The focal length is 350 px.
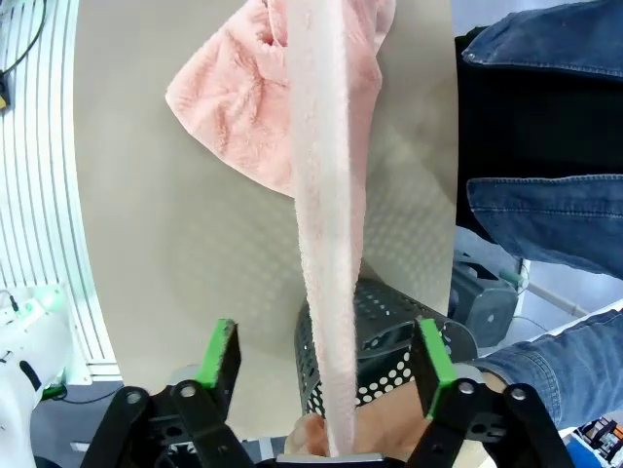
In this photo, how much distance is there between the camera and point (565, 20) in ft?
0.968

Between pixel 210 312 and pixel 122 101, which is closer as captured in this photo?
pixel 122 101

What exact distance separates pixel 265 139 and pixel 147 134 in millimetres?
166

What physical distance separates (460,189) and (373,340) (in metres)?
0.352

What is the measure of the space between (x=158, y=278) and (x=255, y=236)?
160mm

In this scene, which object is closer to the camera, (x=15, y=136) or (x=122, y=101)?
(x=122, y=101)

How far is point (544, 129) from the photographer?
37.2cm

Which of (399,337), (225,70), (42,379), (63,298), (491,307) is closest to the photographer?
(399,337)

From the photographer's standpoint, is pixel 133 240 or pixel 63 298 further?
pixel 63 298

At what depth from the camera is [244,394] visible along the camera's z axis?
1.863 ft

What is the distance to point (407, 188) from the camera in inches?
21.31

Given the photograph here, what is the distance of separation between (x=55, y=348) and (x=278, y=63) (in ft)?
2.105

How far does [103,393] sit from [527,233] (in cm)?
184.8

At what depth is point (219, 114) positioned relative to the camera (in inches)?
16.94

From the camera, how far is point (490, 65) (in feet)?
1.375

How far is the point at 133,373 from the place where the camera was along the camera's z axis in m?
0.513

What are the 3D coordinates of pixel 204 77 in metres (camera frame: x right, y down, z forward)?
(-0.144, -0.217, 0.422)

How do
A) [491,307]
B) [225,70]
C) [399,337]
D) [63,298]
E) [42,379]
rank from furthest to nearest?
[491,307], [63,298], [42,379], [225,70], [399,337]

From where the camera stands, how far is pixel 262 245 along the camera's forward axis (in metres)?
0.511

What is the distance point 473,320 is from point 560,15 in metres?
1.153

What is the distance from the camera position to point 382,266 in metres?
0.564

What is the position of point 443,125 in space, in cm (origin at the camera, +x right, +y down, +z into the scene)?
(21.3, -18.7, 52.8)

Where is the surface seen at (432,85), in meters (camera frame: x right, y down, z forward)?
(0.193, -0.249, 0.508)
